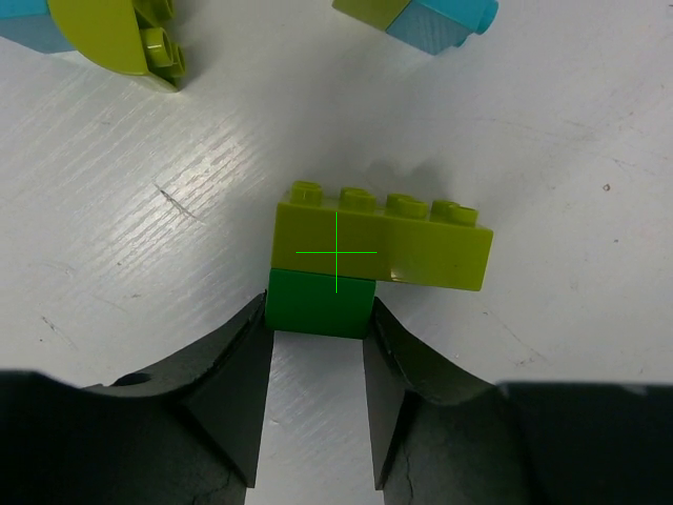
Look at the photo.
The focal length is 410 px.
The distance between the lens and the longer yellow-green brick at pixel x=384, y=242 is 0.120 metres.
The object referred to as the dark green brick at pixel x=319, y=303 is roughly 0.031 metres long.
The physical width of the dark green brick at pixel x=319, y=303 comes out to 0.019 metres.
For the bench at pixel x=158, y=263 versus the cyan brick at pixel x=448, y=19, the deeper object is the bench.
